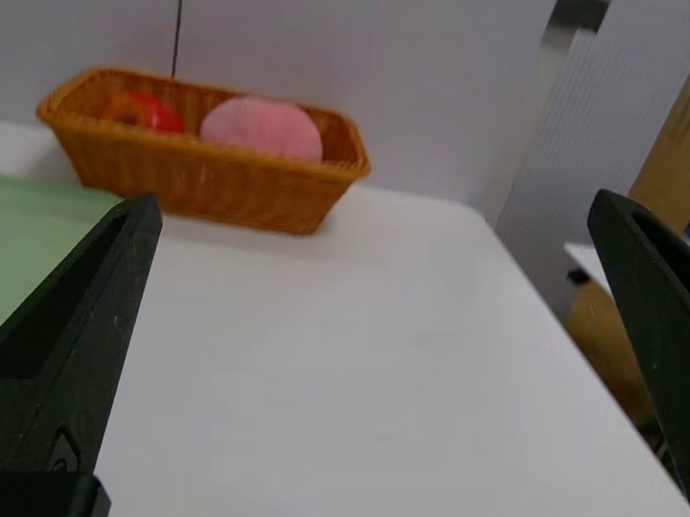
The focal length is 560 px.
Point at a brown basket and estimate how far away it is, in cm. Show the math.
Pixel: (218, 182)
Opposite edges: (41, 120), (353, 181)
Size in pixels = sqrt((353 - 41)^2 + (181 - 120)^2) = 318 px
True size ≈ 26.1 cm
Distance = focal length * true size / size in pixels = 560 * 26.1 / 318 = 46.0 cm
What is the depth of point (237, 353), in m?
0.377
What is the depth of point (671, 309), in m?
0.095
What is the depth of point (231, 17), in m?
0.601
